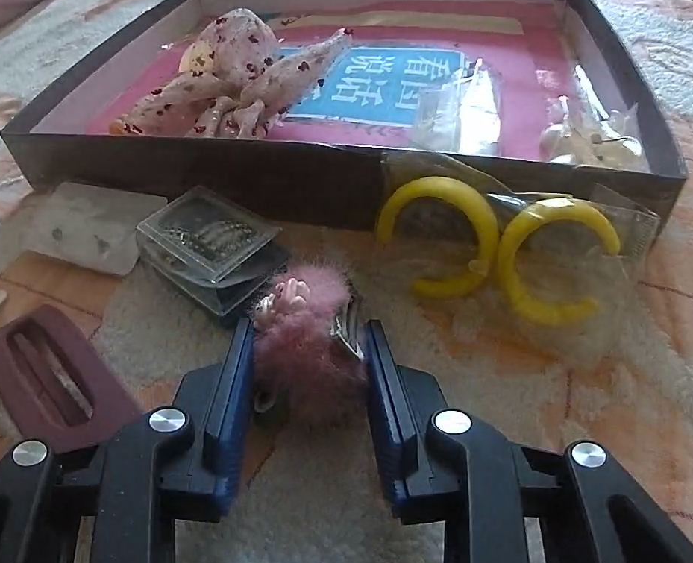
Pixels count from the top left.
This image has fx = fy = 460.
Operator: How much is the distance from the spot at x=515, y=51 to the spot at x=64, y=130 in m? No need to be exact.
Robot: 0.28 m
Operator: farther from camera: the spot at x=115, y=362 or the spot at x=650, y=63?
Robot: the spot at x=650, y=63
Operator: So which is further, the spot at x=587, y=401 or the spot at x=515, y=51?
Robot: the spot at x=515, y=51
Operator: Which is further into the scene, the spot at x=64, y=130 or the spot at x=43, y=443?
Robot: the spot at x=64, y=130
